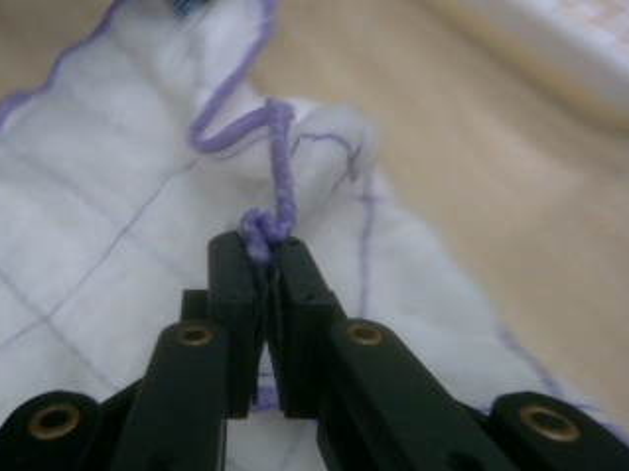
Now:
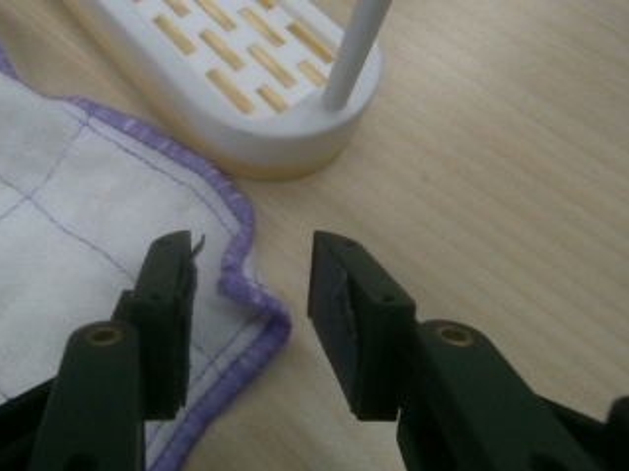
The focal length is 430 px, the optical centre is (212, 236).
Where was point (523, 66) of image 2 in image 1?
out of view
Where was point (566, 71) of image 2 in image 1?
out of view
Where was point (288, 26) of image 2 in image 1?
out of view
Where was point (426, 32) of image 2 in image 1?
out of view
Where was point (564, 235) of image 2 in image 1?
out of view
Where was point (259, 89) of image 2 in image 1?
out of view
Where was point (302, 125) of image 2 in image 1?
out of view
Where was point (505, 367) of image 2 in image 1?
on the gripper
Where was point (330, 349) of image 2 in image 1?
on the gripper
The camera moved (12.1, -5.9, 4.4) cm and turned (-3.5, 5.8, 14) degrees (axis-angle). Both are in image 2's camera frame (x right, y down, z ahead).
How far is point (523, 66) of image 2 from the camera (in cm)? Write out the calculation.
Same point in image 1: out of view, so can't triangulate
Depth ≈ 16.5 cm
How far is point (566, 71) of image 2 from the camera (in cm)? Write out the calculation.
Same point in image 1: out of view, so can't triangulate
Depth ≈ 16.4 cm
